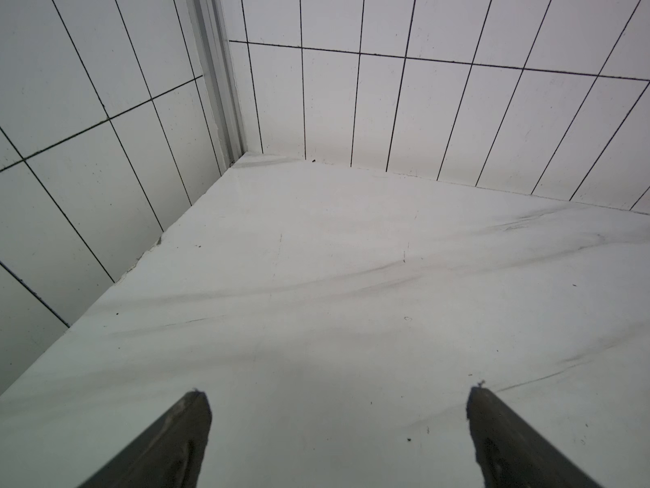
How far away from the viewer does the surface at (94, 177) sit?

270 mm

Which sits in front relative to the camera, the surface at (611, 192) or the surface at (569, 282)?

The surface at (569, 282)

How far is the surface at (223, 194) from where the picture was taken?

332 mm

